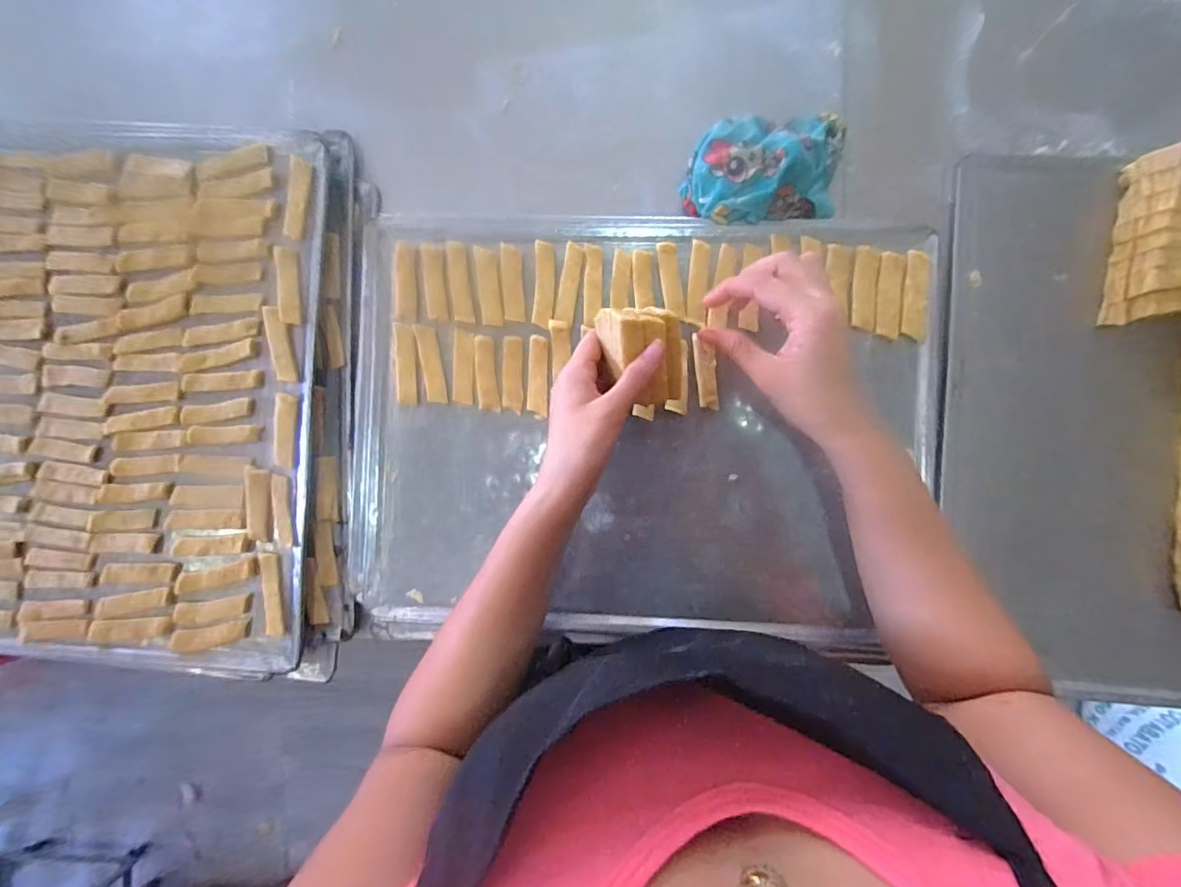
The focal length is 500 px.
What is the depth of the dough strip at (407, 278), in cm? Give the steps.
Endpoints: (404, 242), (406, 322)
Real size ~ 6.7 cm
Size in the image = sqrt((406 - 404)**2 + (322 - 242)**2) = 80 px
Depth = focal length * real size / size in the image = 500 * 6.7 / 80 = 41.9 cm
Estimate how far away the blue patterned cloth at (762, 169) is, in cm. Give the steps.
Endpoints: (686, 171), (837, 167)
Real size ~ 12.2 cm
Size in the image = sqrt((837 - 686)**2 + (171 - 167)**2) = 151 px
Depth = focal length * real size / size in the image = 500 * 12.2 / 151 = 40.4 cm
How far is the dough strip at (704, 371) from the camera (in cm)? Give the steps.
Endpoints: (696, 334), (705, 408)
Real size ~ 6.1 cm
Size in the image = sqrt((705 - 696)**2 + (408 - 334)**2) = 75 px
Depth = focal length * real size / size in the image = 500 * 6.1 / 75 = 40.7 cm
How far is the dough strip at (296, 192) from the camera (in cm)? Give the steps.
Endpoints: (302, 157), (295, 240)
Real size ~ 7.1 cm
Size in the image = sqrt((302 - 295)**2 + (240 - 157)**2) = 83 px
Depth = focal length * real size / size in the image = 500 * 7.1 / 83 = 42.8 cm
